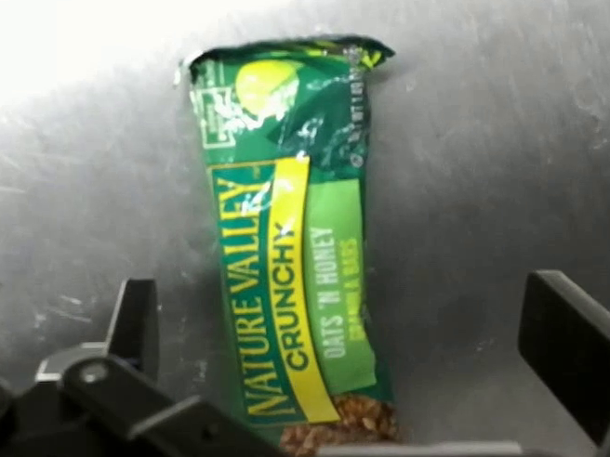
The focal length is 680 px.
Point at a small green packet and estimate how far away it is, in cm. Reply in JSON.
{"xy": [277, 90], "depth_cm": 15.8}
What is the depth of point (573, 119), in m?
0.180
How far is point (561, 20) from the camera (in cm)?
17.7
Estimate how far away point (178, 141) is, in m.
0.183
